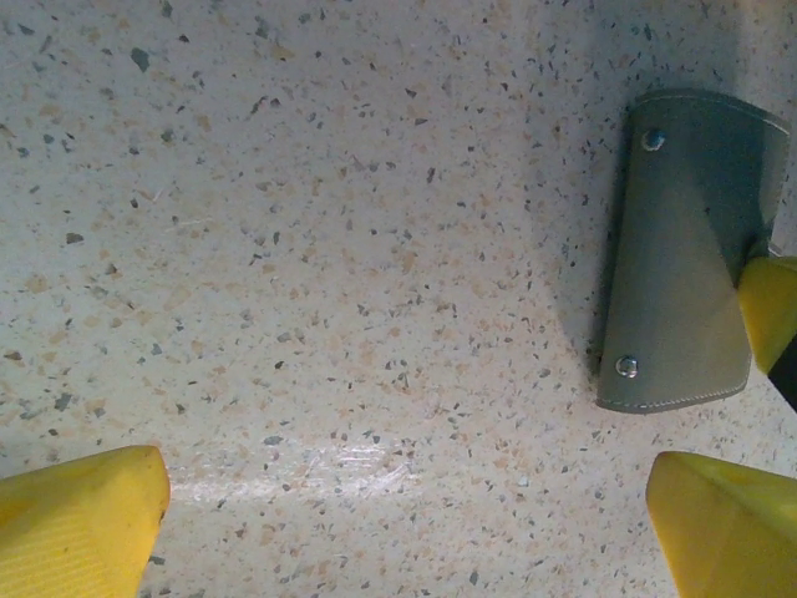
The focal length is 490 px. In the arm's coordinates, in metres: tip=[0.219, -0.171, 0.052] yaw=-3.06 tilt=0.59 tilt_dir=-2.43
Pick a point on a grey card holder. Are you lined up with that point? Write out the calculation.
Grey card holder: at (710, 155)
Going straight down, the gripper lands at: (331, 405)
Offset right in the picture ≈ 0.123 m
Offset up in the picture ≈ 0.071 m
Picture right, in the arm's axes = (cos(yaw), sin(yaw)) = (cos(-3.06), sin(-3.06)) = (-0.997, -0.082)
Picture up, in the arm's axes = (-sin(yaw), cos(yaw)) = (0.082, -0.997)
Move = offset right · picture right + offset up · picture up = 0.123 · (-0.997, -0.082) + 0.071 · (0.082, -0.997) = (-0.117, -0.081) m
New position = tip + move = (0.219, -0.171) + (-0.117, -0.081) = (0.102, -0.252) m
Length of the move = √((-0.117)² + (-0.081)²) = 0.142 m
Lined up (within 0.02 m)? 0.142 ≥ 0.02, so no
